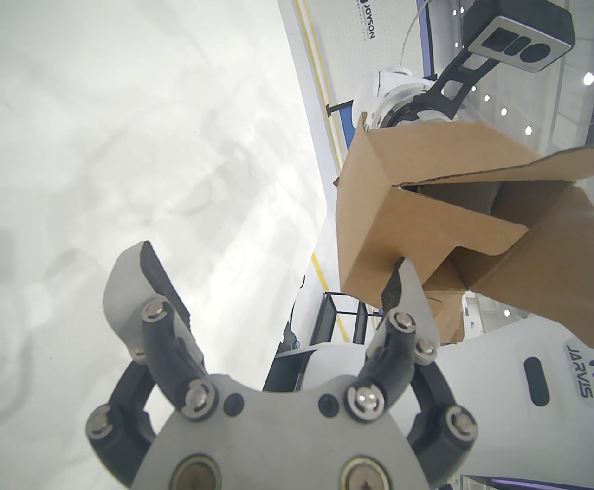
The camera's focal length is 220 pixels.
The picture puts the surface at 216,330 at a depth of 28.9 cm.
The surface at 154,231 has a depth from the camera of 21.8 cm.
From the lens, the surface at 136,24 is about 19.6 cm away.
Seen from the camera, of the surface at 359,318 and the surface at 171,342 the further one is the surface at 359,318.
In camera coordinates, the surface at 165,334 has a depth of 7.3 cm.
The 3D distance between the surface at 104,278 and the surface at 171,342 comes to 15.3 cm.
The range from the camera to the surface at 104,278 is 17.8 cm.
